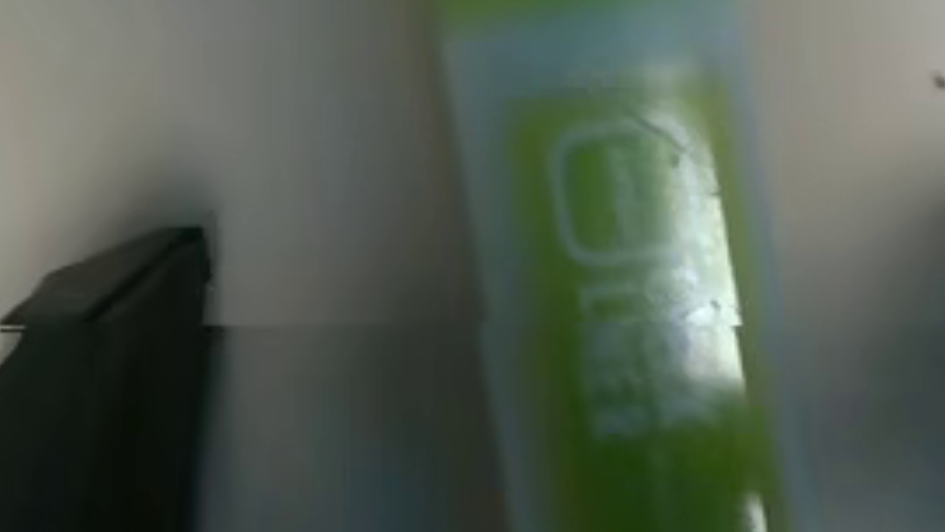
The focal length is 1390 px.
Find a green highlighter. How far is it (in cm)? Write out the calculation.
Position in the image: (593, 50)
Edge pixels: (473, 225), (753, 186)
Span in pixels = sqrt((753 - 473)^2 + (225 - 186)^2) = 283 px
Real span: about 2.3 cm
Depth = focal length * real span / span in pixels = 1390 * 2.3 / 283 = 11.3 cm
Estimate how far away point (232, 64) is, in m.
0.123
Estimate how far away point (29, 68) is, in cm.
12.3
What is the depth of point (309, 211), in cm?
12.4
